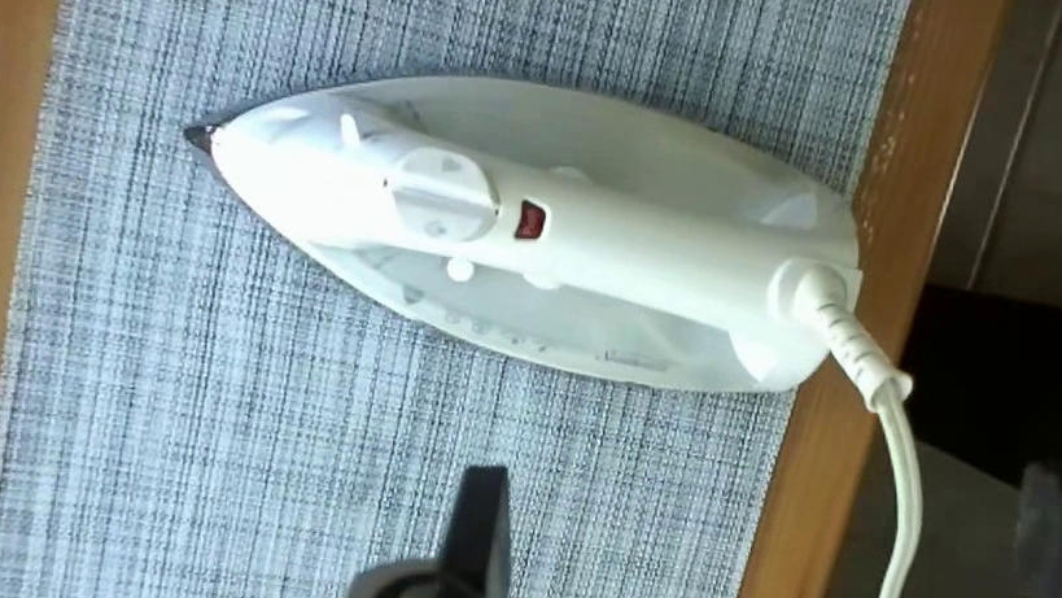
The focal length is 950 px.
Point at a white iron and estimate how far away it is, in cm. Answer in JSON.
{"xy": [538, 213], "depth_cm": 27.8}
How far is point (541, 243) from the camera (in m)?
0.281
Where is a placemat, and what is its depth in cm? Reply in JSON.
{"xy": [245, 424], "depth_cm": 39.6}
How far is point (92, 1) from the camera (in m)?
0.359
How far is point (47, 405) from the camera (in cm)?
38.1
